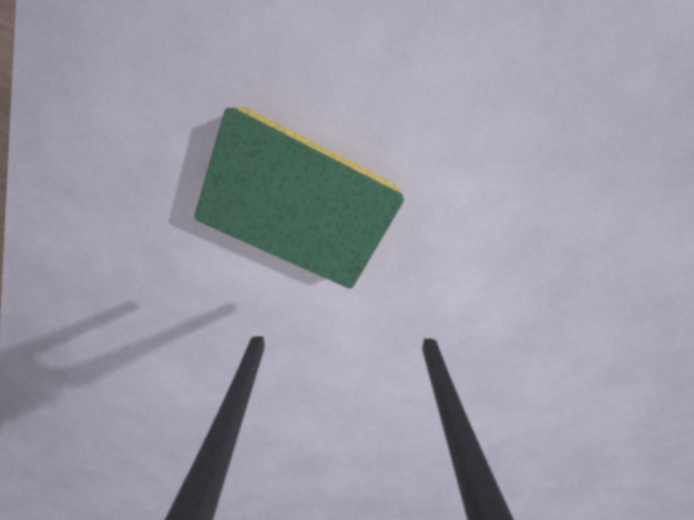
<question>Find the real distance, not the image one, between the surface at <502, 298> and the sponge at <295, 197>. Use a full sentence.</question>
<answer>The segment joining the surface at <502, 298> and the sponge at <295, 197> has a length of 163mm.</answer>
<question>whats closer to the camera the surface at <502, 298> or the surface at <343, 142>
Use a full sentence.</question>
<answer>Between the surface at <502, 298> and the surface at <343, 142>, the one closer to the camera is the surface at <343, 142>.</answer>
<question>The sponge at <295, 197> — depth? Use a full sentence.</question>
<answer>The sponge at <295, 197> has a depth from the camera of 183mm.</answer>
